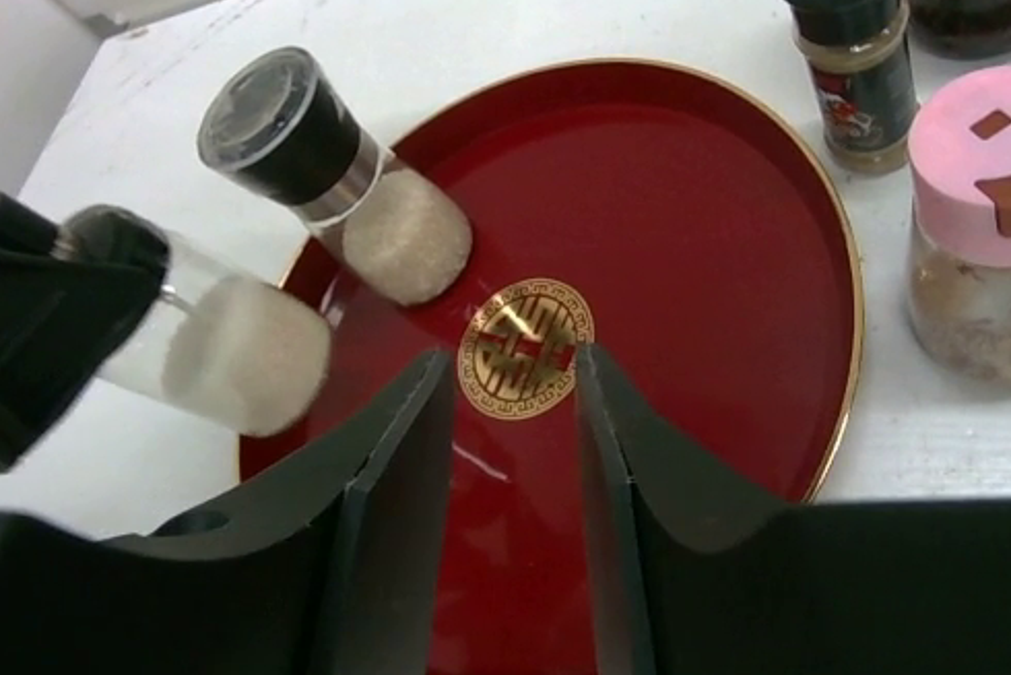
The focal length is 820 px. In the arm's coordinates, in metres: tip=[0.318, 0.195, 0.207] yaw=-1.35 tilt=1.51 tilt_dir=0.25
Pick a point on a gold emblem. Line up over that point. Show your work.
Gold emblem: pixel (520, 343)
Spot straight below the gripper: (766, 585)
Gap right in the picture ≈ -0.093 m
Gap up in the picture ≈ 0.118 m
Picture right, in the arm's axes = (cos(yaw), sin(yaw)) = (cos(-1.35), sin(-1.35)) = (0.219, -0.976)
Picture up, in the arm's axes = (-sin(yaw), cos(yaw)) = (0.976, 0.219)
Move = gap right * picture right + gap up * picture up = -0.093 * (0.219, -0.976) + 0.118 * (0.976, 0.219) = (0.095, 0.117) m
Target = tip + move = (0.318, 0.195) + (0.095, 0.117) = (0.413, 0.312) m
Length of the move = sqrt(0.095^2 + 0.117^2) = 0.151 m
Lined up to begin with (within 0.02 m)? 0.151 >= 0.02, so no
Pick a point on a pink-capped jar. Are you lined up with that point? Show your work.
Pink-capped jar: pixel (1005, 147)
Spot straight below the gripper: (766, 585)
Gap right in the picture ≈ 0.103 m
Gap up in the picture ≈ 0.074 m
Picture right, in the arm's axes = (cos(yaw), sin(yaw)) = (cos(-1.35), sin(-1.35)) = (0.219, -0.976)
Picture up, in the arm's axes = (-sin(yaw), cos(yaw)) = (0.976, 0.219)
Move = gap right * picture right + gap up * picture up = 0.103 * (0.219, -0.976) + 0.074 * (0.976, 0.219) = (0.095, -0.084) m
Target = tip + move = (0.318, 0.195) + (0.095, -0.084) = (0.413, 0.111) m
Length of the move = sqrt(0.095^2 + (-0.084)^2) = 0.127 m
Lined up (within 0.02 m)? 0.127 >= 0.02, so no
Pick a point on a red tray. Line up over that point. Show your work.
Red tray: pixel (653, 215)
Spot straight below the gripper: (766, 585)
Gap right in the picture ≈ -0.023 m
Gap up in the picture ≈ 0.168 m
Picture right, in the arm's axes = (cos(yaw), sin(yaw)) = (cos(-1.35), sin(-1.35)) = (0.219, -0.976)
Picture up, in the arm's axes = (-sin(yaw), cos(yaw)) = (0.976, 0.219)
Move = gap right * picture right + gap up * picture up = -0.023 * (0.219, -0.976) + 0.168 * (0.976, 0.219) = (0.159, 0.059) m
Target = tip + move = (0.318, 0.195) + (0.159, 0.059) = (0.477, 0.254) m
Length of the move = sqrt(0.159^2 + 0.059^2) = 0.170 m
Lined up to begin with (within 0.02 m)? 0.170 >= 0.02, so no
